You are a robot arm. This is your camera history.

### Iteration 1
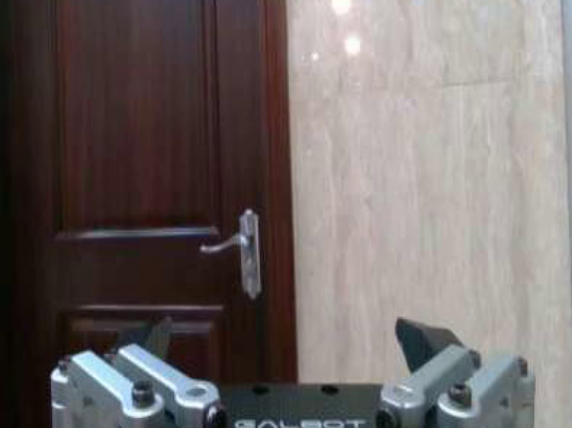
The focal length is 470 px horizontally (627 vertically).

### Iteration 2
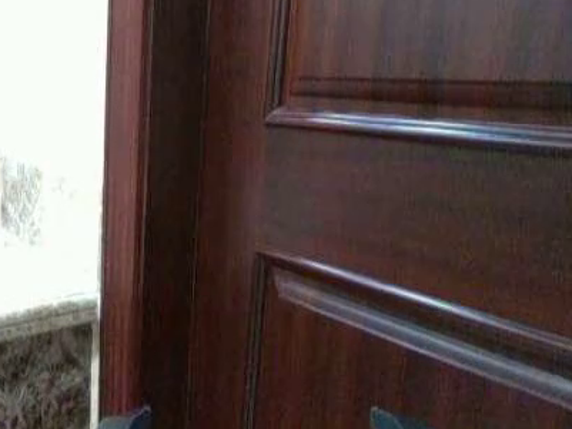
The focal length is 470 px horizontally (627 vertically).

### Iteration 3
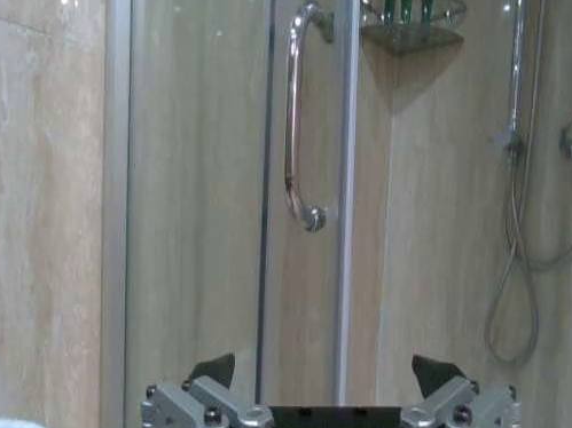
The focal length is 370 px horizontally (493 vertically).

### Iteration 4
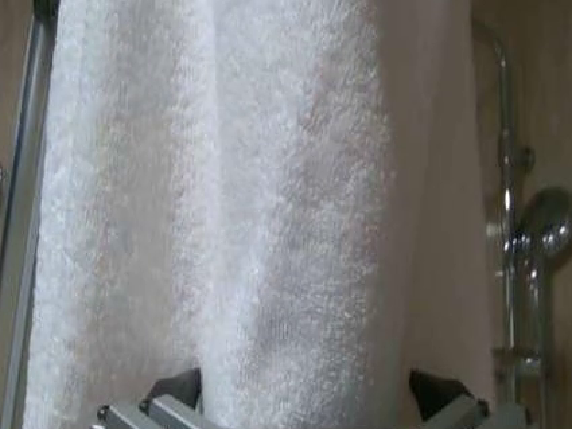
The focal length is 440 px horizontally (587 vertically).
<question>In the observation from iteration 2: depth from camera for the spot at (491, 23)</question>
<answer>46.4cm</answer>
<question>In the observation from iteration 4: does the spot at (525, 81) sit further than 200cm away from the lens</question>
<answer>no</answer>
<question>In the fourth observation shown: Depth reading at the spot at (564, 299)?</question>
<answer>74.1cm</answer>
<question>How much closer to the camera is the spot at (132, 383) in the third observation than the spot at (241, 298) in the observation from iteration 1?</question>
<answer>46.9cm</answer>
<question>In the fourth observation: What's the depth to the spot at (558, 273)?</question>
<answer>75.5cm</answer>
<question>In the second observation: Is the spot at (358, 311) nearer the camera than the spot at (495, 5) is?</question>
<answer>no</answer>
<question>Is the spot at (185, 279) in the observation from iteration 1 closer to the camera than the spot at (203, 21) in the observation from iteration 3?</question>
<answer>no</answer>
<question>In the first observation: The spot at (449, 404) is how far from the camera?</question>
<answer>13.8cm</answer>
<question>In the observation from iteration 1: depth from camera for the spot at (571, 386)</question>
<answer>88.5cm</answer>
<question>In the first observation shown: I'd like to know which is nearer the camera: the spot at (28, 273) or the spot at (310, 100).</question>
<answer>the spot at (310, 100)</answer>
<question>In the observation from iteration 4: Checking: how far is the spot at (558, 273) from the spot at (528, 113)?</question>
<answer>23.6cm</answer>
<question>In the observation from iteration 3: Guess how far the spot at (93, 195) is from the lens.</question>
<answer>63.0cm</answer>
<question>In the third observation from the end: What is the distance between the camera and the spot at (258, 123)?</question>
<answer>62.1cm</answer>
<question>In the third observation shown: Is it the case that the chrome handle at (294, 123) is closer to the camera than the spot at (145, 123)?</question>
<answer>yes</answer>
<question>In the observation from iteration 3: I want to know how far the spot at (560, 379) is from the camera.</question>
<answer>83.3cm</answer>
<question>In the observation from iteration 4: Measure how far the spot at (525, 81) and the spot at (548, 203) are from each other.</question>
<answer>18.3cm</answer>
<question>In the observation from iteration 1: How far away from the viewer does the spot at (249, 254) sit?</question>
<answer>105.3cm</answer>
